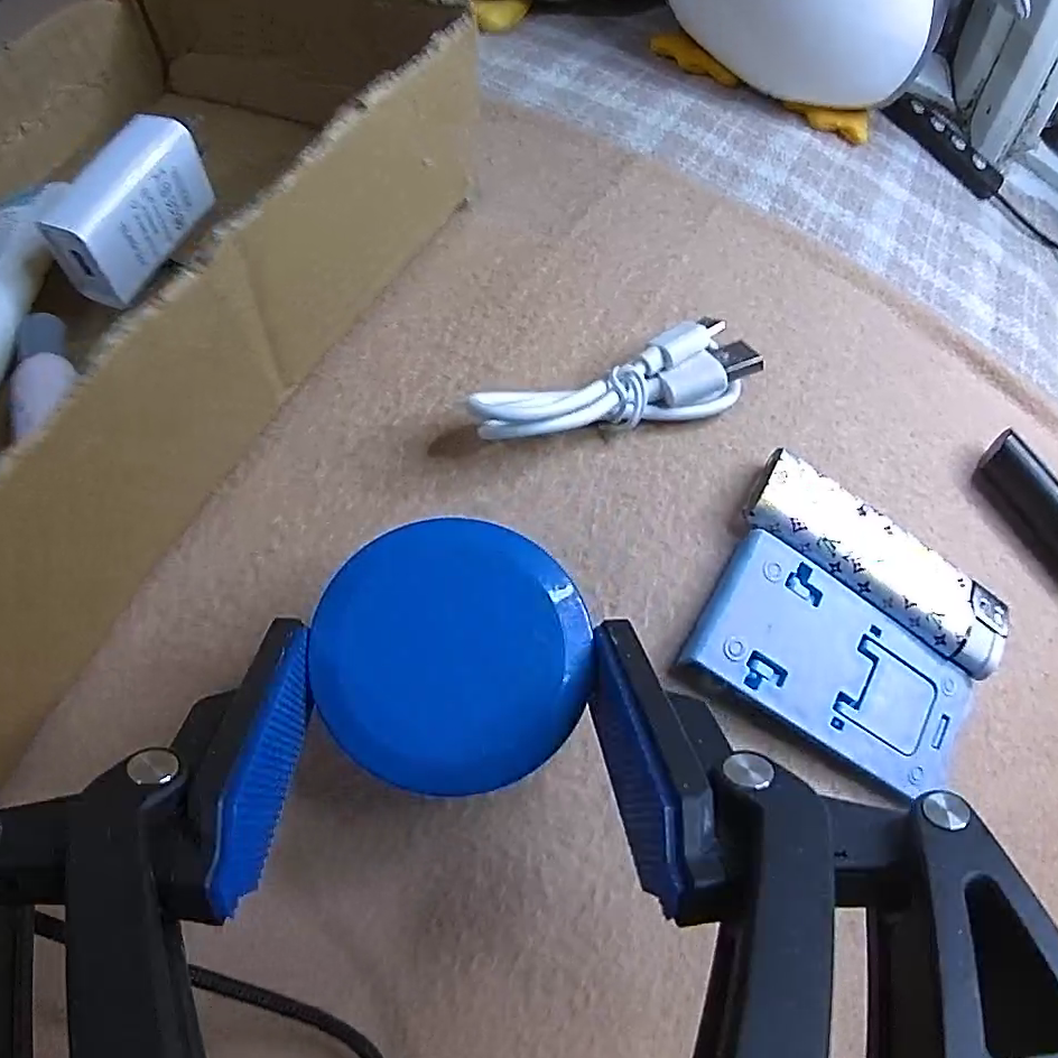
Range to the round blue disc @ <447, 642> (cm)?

11 centimeters

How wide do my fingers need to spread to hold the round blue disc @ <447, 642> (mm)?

46 millimeters

